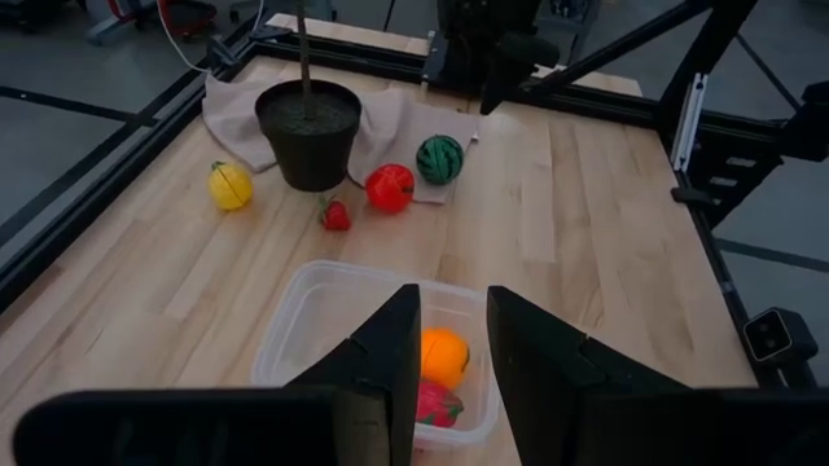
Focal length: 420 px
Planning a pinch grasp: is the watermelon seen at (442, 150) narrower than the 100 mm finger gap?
yep
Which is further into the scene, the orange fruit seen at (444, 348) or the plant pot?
plant pot
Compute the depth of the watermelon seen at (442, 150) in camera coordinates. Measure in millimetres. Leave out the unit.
525
